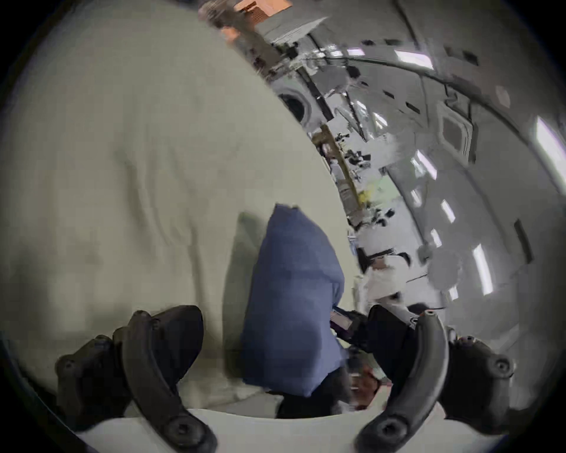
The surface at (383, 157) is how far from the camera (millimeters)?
5729 millimeters
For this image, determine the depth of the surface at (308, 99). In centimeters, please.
114.4 centimeters
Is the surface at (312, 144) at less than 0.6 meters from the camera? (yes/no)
No
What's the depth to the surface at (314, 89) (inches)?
41.9 inches
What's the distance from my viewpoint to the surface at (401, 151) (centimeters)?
535.3 centimeters
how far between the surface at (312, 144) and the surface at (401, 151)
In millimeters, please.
6806 millimeters
